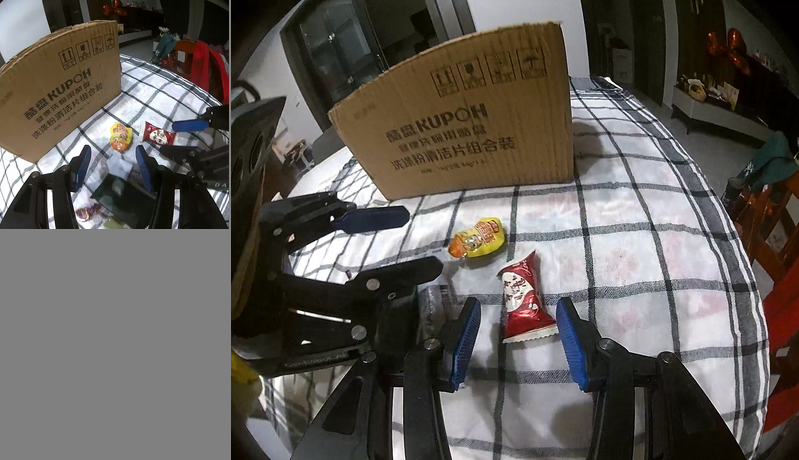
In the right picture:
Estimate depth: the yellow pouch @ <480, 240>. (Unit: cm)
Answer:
16.6 cm
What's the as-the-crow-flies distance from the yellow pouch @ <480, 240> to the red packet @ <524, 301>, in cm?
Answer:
6.2 cm
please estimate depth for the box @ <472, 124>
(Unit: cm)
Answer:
15.5 cm
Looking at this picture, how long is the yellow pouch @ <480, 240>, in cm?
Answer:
4.7 cm
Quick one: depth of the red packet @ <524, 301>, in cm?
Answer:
12.9 cm
